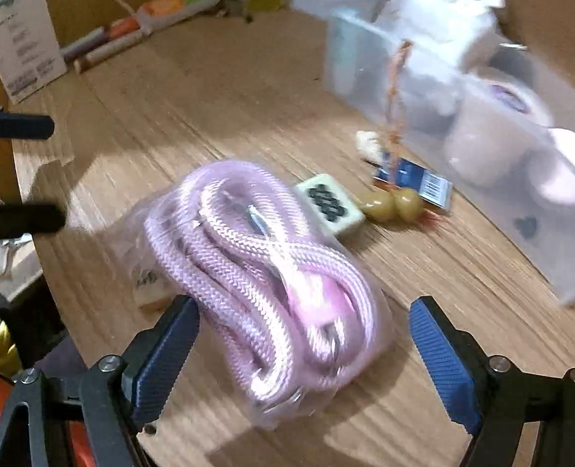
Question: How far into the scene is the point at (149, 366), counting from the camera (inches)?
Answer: approx. 2.8 inches

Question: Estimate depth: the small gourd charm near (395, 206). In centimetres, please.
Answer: approx. 16.3 centimetres

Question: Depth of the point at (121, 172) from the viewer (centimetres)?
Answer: approx. 17.9 centimetres

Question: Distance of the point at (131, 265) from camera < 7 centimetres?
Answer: no

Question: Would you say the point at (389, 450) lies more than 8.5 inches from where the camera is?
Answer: no

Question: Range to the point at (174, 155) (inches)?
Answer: approx. 7.4 inches

